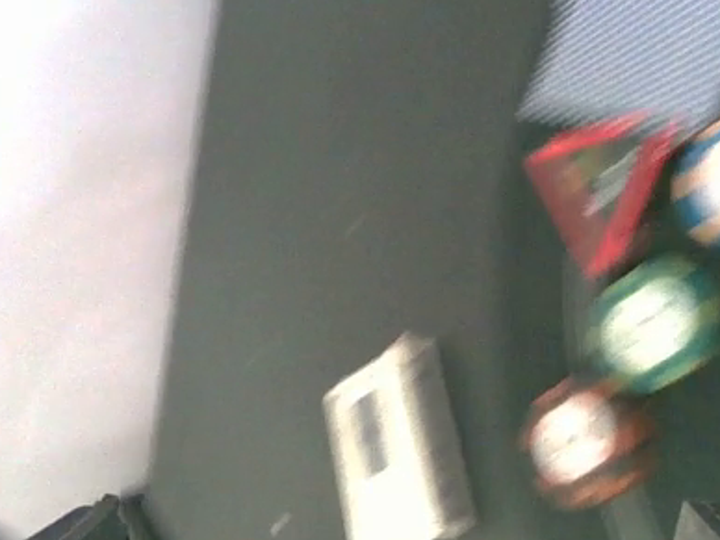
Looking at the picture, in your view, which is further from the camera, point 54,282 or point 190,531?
point 54,282

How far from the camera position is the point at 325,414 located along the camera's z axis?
43.0 centimetres

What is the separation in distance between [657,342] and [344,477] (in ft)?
0.634

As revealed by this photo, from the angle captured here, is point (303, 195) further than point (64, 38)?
No

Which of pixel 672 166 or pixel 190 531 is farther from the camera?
pixel 190 531

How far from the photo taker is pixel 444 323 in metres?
0.345

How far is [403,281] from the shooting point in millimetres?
375

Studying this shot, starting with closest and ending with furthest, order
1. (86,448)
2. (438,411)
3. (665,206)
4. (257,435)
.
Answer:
(665,206) < (438,411) < (257,435) < (86,448)

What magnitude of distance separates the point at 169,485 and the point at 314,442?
26.0 cm

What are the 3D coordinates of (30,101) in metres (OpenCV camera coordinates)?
(-0.285, -0.146, 0.638)

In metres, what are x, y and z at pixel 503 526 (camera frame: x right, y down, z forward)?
(0.061, 0.108, 0.302)

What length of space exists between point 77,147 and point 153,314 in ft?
0.588

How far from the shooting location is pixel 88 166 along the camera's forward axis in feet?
2.214

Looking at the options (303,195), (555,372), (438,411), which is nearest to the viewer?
(555,372)

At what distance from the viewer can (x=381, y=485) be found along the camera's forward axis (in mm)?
346

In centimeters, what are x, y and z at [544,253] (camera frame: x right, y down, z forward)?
(7.6, -0.7, 29.5)

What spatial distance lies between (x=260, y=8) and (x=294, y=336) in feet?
0.836

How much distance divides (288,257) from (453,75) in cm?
18.1

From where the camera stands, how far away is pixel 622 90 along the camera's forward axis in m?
0.259

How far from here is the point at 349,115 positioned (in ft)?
1.419

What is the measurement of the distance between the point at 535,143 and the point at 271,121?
10.19 inches

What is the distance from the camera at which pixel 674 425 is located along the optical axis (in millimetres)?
239

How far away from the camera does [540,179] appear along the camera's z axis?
29.6cm
